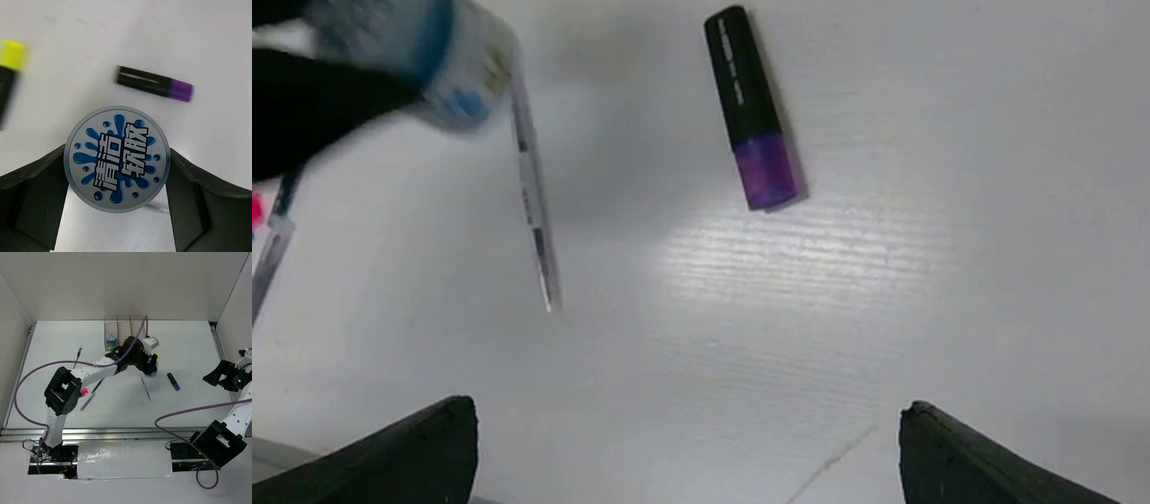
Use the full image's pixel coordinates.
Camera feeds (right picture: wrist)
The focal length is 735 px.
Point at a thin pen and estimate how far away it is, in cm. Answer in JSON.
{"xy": [532, 188], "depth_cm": 45.1}
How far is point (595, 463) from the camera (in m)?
0.435
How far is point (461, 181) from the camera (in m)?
0.483
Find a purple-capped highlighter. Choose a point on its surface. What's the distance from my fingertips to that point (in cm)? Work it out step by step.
Where the fingertips would meet: pixel (684, 415), depth ≈ 14.9 cm
Purple-capped highlighter: pixel (748, 108), depth ≈ 36.6 cm
Forward = object depth - fingertip depth = 36.6 - 14.9 = 21.7 cm
Right of the fingertips ≈ 2.3 cm
Down from the fingertips ≈ -12.6 cm
Distance = √(forward² + right² + down²) = √(21.7² + 2.3² + (-12.6)²) = 25.2 cm
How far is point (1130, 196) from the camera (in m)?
0.298
